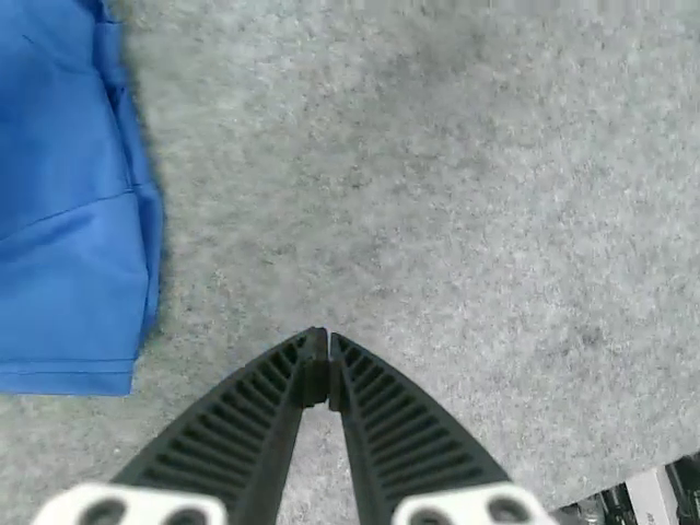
camera to pixel column 232, row 95 distance pls
I need it in cm. Reply in plain English.

Estimated at 25.9 cm.

Depth of pixel column 335, row 296 from the viewer (cm)? Reply in plain English.

27.9 cm.

Pixel column 488, row 244 or the blue shirt at column 67, row 218: which one is nearer the camera? Reply in plain English.

The blue shirt at column 67, row 218.

